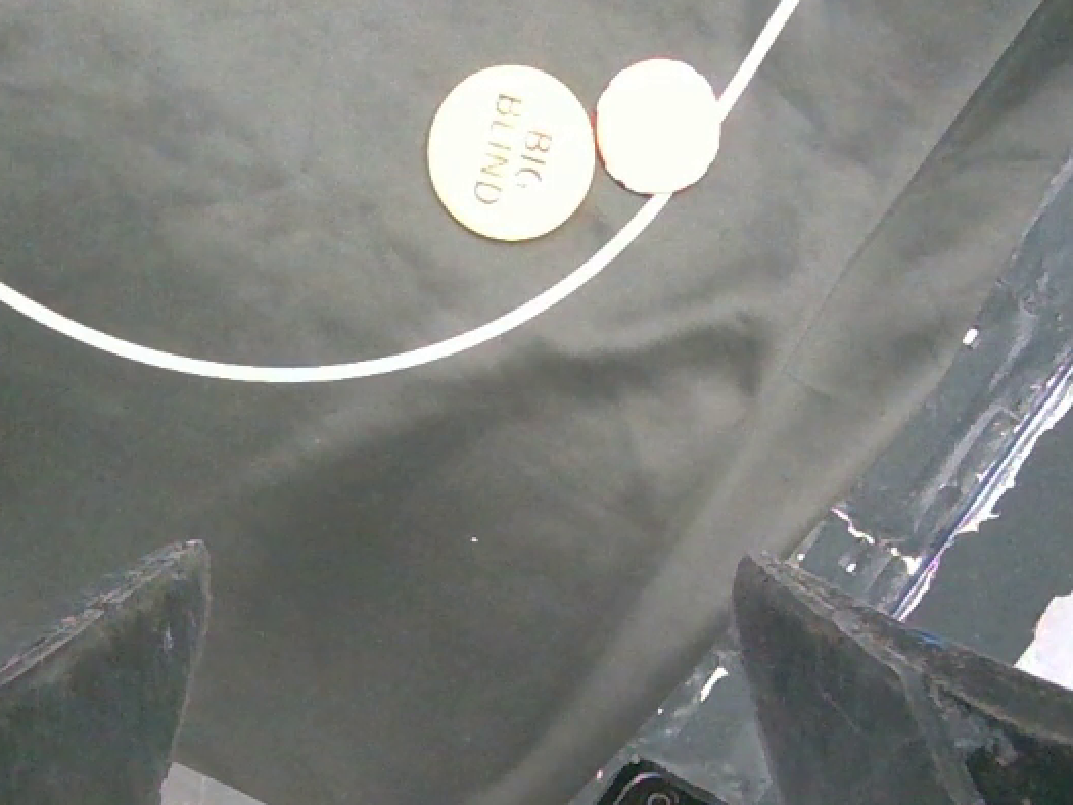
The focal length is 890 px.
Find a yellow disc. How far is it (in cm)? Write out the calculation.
Position in the image: (511, 156)
Edge pixels: (511, 66), (511, 240)
Span in the image = 240 - 66 = 174 px
Real span ≈ 5.1 cm
Depth = focal length * real span / span in the image = 890 * 5.1 / 174 = 26.1 cm
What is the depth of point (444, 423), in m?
0.283
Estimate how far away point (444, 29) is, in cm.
26.0
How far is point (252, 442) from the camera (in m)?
0.276
